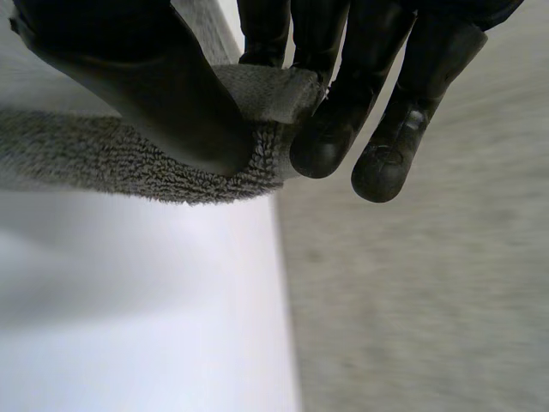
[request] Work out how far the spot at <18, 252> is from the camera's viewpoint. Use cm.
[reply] 26.4
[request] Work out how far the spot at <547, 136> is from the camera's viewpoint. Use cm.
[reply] 51.5
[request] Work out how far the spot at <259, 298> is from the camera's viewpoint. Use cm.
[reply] 57.3
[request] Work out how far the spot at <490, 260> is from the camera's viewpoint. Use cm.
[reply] 52.3
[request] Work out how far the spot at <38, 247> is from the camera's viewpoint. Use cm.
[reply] 27.8
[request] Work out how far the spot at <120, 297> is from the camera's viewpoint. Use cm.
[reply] 33.5
